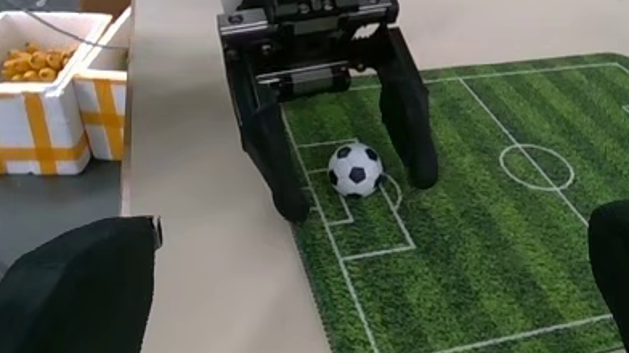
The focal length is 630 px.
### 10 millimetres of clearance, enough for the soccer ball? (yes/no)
no

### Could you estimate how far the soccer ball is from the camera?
about 262 millimetres

